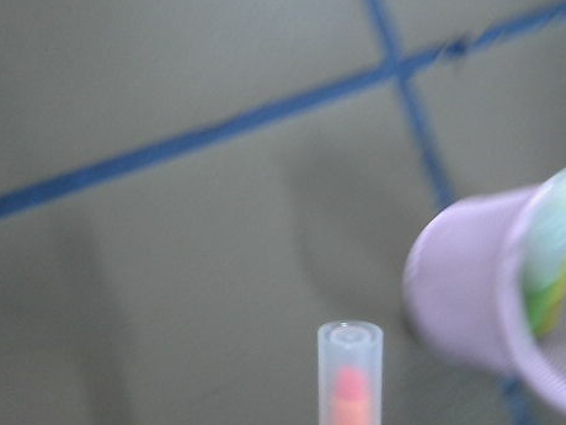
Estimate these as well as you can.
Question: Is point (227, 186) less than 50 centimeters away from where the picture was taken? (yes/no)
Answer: yes

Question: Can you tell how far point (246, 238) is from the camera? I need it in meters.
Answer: about 0.271 meters

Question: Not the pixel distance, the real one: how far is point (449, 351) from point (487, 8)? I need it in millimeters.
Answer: about 177 millimeters

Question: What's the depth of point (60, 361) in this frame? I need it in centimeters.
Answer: about 25.8 centimeters

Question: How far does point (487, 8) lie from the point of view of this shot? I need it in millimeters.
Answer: about 293 millimeters

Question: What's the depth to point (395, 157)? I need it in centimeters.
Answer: about 28.3 centimeters

